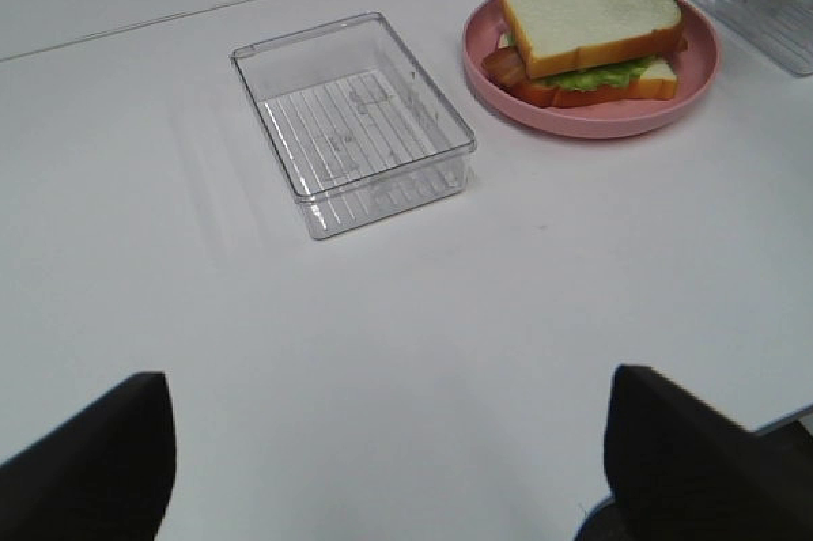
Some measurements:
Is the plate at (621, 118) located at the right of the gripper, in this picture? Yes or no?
yes
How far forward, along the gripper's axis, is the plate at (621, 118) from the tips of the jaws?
Roughly 0.395 metres ahead of the tips.
